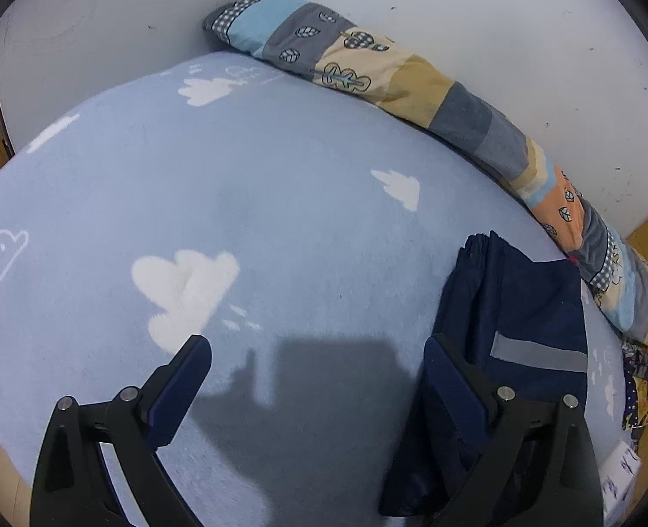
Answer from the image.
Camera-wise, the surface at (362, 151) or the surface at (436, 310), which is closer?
the surface at (436, 310)
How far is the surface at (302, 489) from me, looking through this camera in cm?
13.6 cm
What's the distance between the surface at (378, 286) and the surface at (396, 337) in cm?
5.1 cm
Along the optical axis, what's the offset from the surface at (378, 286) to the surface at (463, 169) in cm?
21.6 cm
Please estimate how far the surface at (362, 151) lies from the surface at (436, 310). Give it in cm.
25.3 cm
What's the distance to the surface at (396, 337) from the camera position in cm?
22.2 cm
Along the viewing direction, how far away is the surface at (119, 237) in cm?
19.5 cm
